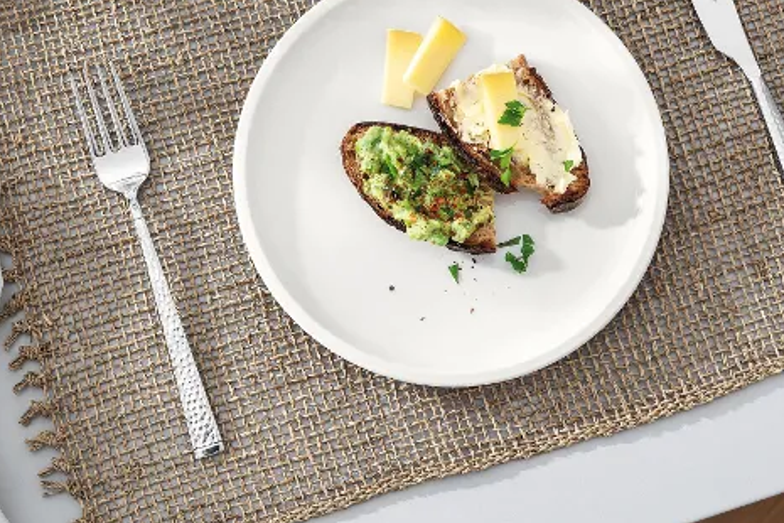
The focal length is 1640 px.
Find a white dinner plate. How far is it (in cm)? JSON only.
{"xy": [412, 275], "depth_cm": 88.4}
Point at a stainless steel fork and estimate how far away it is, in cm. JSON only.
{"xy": [125, 181], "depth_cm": 89.6}
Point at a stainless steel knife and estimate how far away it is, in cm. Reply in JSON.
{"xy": [744, 58], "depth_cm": 91.5}
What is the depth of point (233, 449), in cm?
88.2
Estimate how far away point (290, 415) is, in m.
0.884
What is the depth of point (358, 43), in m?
0.900
